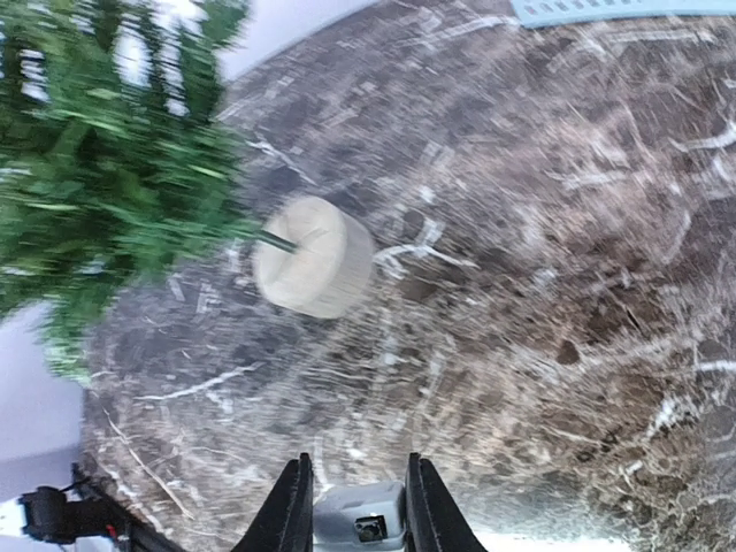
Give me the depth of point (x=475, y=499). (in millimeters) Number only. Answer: 230
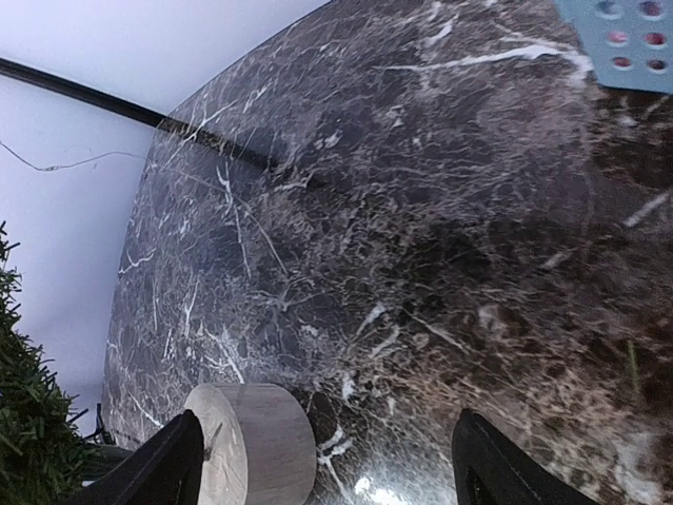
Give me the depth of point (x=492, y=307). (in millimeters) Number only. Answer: 145
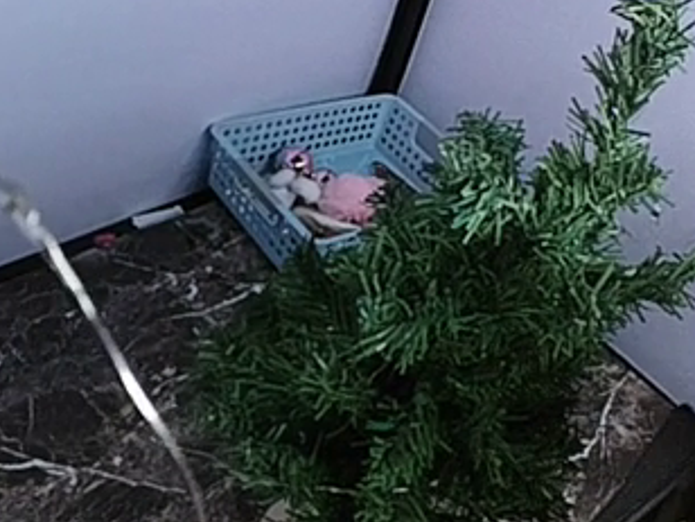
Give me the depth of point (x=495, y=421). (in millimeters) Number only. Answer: 347
